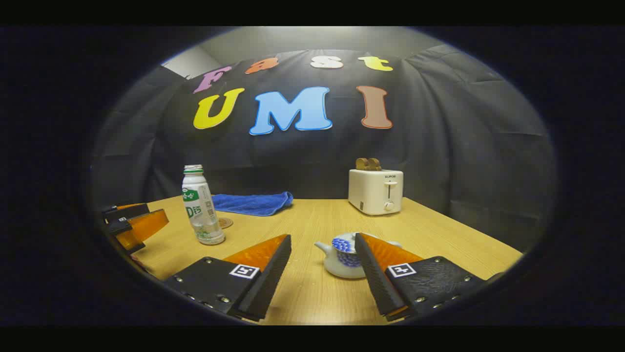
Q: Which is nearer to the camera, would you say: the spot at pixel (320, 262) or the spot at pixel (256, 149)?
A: The spot at pixel (320, 262).
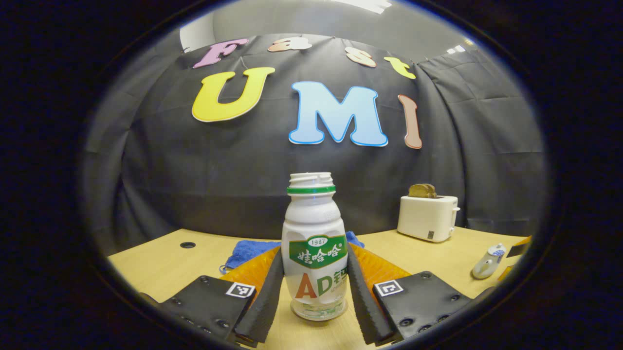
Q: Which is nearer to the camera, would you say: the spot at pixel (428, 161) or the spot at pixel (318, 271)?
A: The spot at pixel (318, 271).
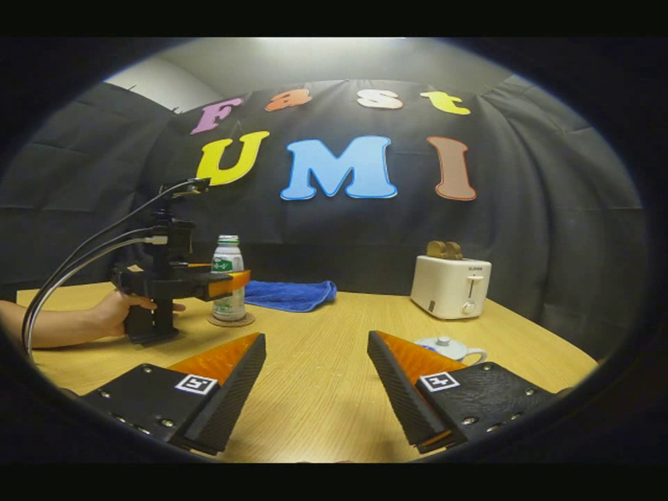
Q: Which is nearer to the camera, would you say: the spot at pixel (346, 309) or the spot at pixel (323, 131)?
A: The spot at pixel (346, 309).
